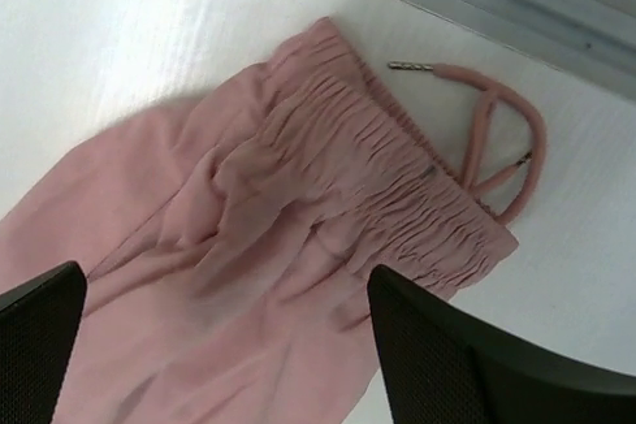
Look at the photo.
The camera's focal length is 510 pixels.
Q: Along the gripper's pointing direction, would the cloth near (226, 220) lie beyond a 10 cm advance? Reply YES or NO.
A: NO.
